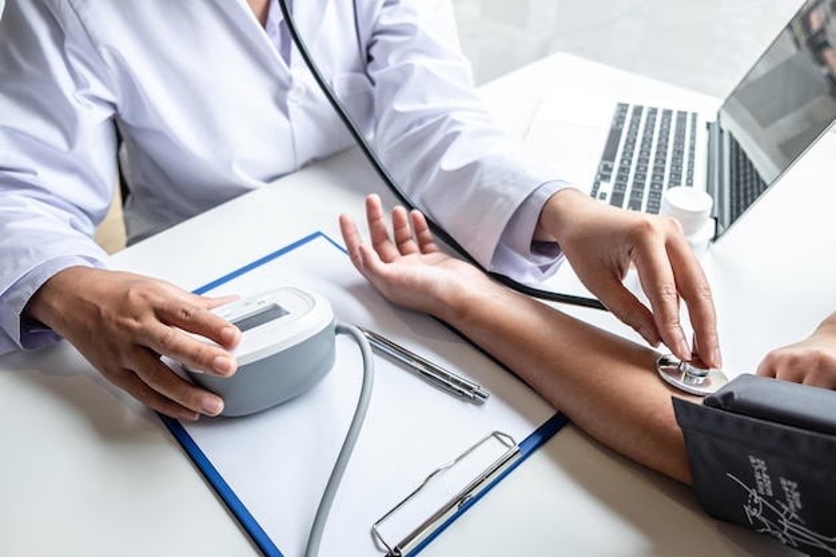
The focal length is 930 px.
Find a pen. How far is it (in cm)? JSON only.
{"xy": [426, 367], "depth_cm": 69.9}
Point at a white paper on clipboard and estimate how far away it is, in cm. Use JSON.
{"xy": [325, 412], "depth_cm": 66.9}
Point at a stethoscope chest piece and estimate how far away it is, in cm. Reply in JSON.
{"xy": [689, 376], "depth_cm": 67.4}
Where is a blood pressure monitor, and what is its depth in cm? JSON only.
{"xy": [274, 349], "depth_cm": 64.1}
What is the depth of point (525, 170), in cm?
81.5
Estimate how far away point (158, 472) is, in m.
0.634
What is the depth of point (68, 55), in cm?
78.7
